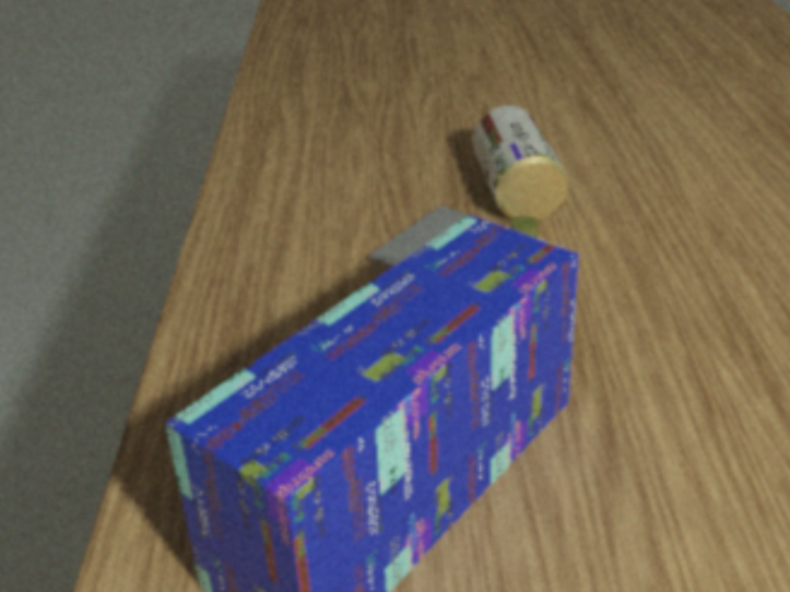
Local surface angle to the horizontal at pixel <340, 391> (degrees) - 0°
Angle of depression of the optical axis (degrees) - 35°
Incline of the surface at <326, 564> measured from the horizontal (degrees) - 90°
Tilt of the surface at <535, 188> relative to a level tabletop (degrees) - 90°
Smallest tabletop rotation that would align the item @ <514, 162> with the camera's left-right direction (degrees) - 84°
